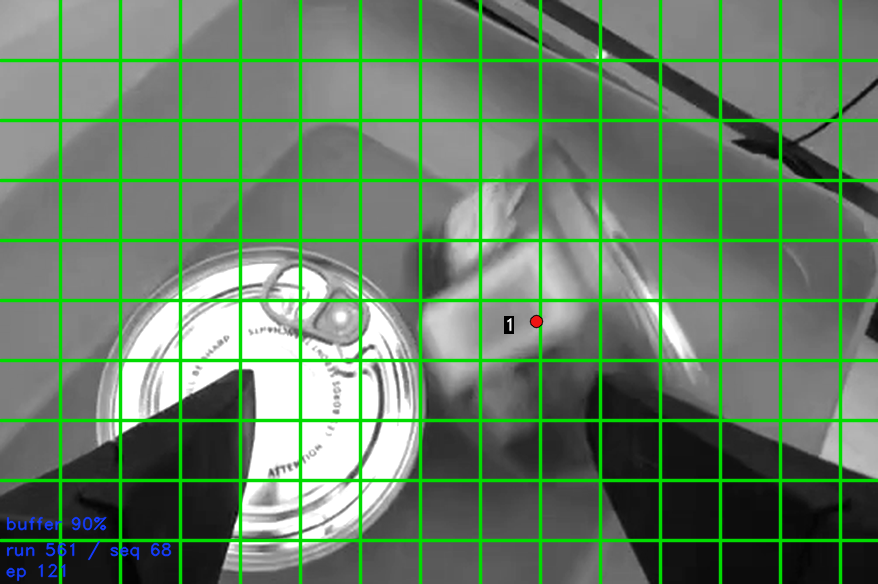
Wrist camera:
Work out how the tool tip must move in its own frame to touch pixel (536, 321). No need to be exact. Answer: 1 inch to the right, 0 inches up and 1 inch forward, gripper frame.
